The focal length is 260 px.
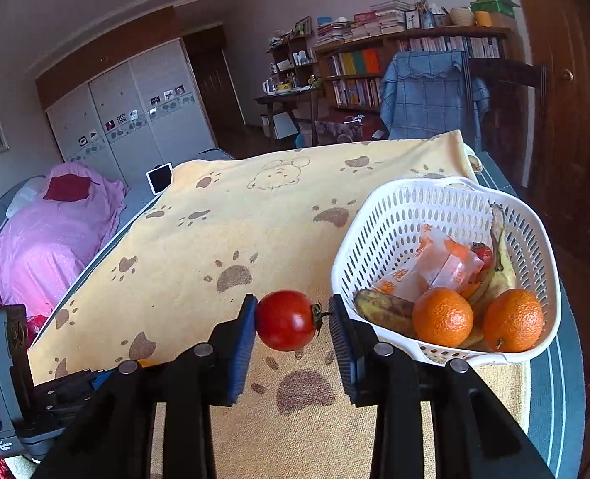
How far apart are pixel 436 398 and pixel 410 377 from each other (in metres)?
0.016

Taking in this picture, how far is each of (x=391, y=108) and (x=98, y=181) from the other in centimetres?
237.4

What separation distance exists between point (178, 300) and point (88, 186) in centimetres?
216.3

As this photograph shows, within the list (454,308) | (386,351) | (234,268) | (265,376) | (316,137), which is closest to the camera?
(386,351)

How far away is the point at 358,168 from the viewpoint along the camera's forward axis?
411 mm

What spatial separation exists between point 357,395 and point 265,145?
139.29 inches

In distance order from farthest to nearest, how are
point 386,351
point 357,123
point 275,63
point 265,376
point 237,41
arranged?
point 237,41, point 275,63, point 357,123, point 265,376, point 386,351

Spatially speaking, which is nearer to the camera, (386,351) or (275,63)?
(386,351)

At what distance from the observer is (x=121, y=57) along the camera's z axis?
228.3 cm

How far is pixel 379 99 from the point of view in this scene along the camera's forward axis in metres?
1.556

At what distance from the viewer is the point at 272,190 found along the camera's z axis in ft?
1.379

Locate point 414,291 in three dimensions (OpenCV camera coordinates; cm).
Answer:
(8.9, 3.9, 17.3)

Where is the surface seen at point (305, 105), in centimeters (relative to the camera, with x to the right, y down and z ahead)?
(12.9, -164.2, 282.0)

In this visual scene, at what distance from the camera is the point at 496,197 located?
0.179 m

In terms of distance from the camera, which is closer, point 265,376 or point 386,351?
point 386,351

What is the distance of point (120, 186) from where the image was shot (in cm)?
206.6

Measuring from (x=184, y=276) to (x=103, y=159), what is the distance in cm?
385.1

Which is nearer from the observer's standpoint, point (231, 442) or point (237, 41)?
point (231, 442)

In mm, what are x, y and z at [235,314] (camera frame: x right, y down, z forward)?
(-60, 76, 246)

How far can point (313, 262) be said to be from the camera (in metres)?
0.272

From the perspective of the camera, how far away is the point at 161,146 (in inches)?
126.45

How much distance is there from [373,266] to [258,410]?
0.153 m

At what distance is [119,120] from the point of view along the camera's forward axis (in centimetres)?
271.6
